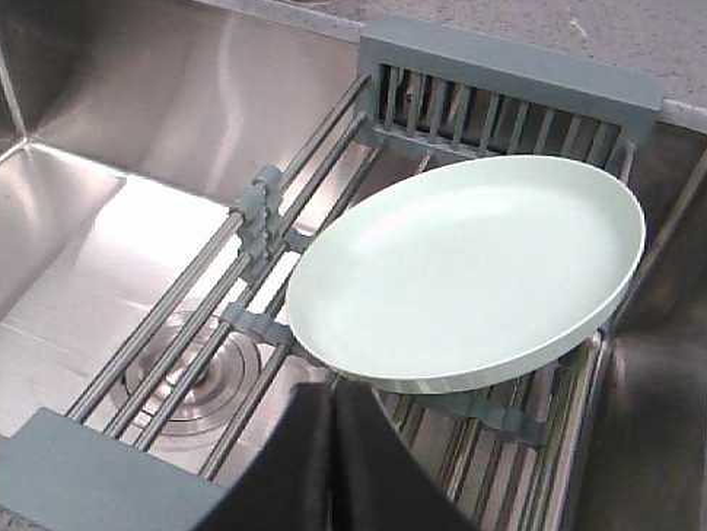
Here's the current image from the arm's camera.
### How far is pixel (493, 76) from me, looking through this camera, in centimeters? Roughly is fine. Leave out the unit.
46

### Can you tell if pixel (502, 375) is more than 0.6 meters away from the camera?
no

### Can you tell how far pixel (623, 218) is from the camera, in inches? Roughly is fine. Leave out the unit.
14

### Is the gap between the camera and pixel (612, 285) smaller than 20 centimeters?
no

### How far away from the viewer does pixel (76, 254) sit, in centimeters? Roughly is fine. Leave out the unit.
59

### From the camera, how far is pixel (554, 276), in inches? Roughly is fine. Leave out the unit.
14

